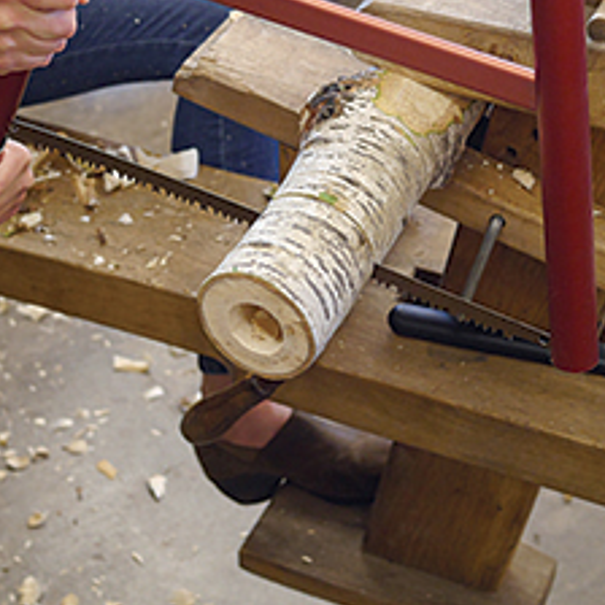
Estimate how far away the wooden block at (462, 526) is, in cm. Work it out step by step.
Edge pixels: (376, 495), (519, 540)
True span ~ 19.7 cm
Span in the image = sqrt((519 - 376)**2 + (540 - 495)**2) = 150 px
Focal length ~ 1200 px
Distance from the camera = focal length * true span / span in the image = 1200 * 19.7 / 150 = 157.6 cm
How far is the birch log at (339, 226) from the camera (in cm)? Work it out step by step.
Edge pixels: (413, 79), (243, 372)
True span ~ 31.5 cm
Span in the image = sqrt((413 - 243)**2 + (372 - 79)**2) = 339 px
Distance from the camera = focal length * true span / span in the image = 1200 * 31.5 / 339 = 111.5 cm
